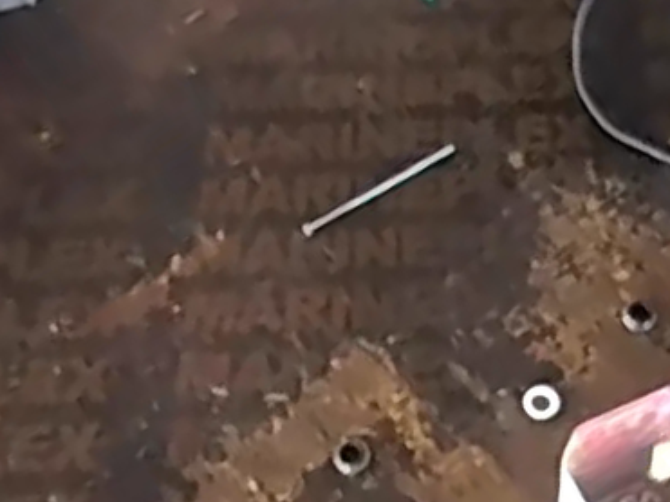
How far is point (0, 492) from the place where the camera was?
2.340ft

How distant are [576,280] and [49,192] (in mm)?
387

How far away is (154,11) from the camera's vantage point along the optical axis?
910 mm

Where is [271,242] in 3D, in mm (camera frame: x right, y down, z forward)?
(-43, -6, 783)

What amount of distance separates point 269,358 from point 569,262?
0.696 feet

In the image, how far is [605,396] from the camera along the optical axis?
2.255 ft

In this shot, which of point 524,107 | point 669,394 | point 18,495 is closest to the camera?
point 669,394

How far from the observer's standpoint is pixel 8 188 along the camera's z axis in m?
0.839

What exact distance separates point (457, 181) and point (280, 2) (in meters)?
0.226

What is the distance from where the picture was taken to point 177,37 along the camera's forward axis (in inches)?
35.28

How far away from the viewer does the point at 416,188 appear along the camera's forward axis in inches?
31.16

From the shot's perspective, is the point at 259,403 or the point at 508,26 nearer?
the point at 259,403

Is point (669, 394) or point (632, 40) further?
point (632, 40)

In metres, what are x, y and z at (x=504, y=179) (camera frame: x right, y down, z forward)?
(0.122, -0.051, 0.785)

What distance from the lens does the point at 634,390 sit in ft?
2.251

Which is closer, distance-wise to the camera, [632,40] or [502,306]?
[502,306]

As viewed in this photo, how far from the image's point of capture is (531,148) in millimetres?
794

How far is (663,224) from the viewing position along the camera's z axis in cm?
74.9

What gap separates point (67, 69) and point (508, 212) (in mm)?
366

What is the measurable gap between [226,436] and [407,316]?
14.1cm

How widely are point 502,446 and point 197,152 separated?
0.323 metres

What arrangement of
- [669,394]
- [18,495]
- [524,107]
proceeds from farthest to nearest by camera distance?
[524,107] > [18,495] > [669,394]

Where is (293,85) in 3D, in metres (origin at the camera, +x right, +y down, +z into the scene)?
(-0.031, -0.127, 0.860)
